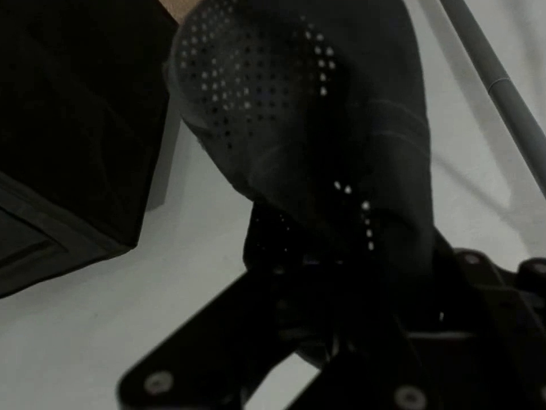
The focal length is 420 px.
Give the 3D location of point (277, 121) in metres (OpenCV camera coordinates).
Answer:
(0.002, -0.026, 0.129)

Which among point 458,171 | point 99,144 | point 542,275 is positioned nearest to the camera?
point 542,275

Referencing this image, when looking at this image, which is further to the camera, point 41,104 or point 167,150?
point 167,150

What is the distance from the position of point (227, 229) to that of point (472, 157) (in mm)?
448

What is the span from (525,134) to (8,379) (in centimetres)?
105.5

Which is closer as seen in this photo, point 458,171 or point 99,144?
point 458,171

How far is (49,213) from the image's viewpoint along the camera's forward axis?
0.663 m

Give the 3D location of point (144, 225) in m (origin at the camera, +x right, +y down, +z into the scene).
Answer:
(-0.282, 0.046, 0.949)

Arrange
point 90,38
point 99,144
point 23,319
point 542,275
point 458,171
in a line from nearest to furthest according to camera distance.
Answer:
1. point 542,275
2. point 458,171
3. point 99,144
4. point 90,38
5. point 23,319

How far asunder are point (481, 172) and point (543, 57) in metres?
0.219

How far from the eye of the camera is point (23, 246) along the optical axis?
2.528 feet

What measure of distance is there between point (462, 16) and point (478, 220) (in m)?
0.273

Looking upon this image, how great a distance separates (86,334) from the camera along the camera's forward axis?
2.837 feet

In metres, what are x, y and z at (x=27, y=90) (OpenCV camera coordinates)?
(-0.372, -0.174, 0.671)

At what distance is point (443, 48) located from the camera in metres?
0.734

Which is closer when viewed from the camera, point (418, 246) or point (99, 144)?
point (418, 246)

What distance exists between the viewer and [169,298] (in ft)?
2.586

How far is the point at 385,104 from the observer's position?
122mm

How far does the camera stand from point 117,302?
2.830ft

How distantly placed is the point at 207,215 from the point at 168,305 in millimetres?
187

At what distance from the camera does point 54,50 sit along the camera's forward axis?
740mm

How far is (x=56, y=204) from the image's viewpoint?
25.73 inches

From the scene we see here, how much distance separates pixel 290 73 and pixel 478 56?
464 mm
